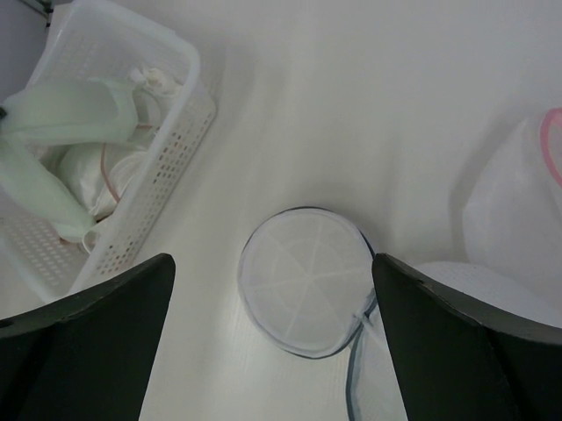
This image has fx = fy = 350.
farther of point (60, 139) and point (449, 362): point (60, 139)
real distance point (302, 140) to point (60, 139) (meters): 0.269
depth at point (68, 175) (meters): 0.409
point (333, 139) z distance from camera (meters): 0.403
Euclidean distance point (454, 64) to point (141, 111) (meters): 0.368
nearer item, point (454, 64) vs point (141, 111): point (454, 64)
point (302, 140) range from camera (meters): 0.417
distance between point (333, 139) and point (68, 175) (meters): 0.318
